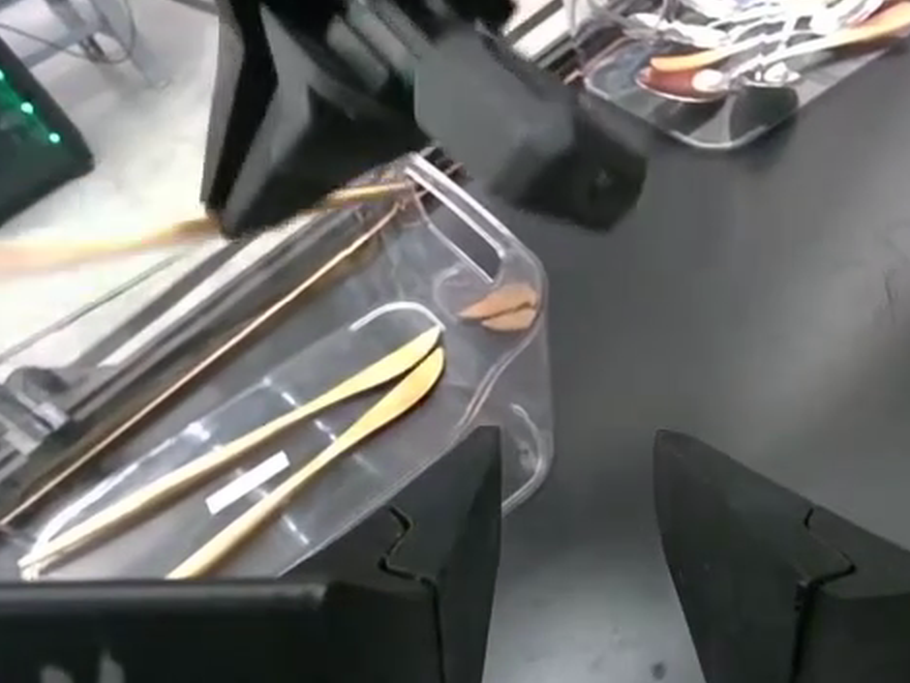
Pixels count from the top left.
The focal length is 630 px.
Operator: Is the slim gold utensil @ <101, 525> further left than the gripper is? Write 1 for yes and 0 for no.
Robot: 1
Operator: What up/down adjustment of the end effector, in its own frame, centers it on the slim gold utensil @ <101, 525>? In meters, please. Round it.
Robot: Down 0.13 meters
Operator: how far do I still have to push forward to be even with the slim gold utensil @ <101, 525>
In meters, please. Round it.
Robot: Roughly 0.15 meters
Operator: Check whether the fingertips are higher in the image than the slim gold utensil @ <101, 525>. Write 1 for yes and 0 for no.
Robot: 1
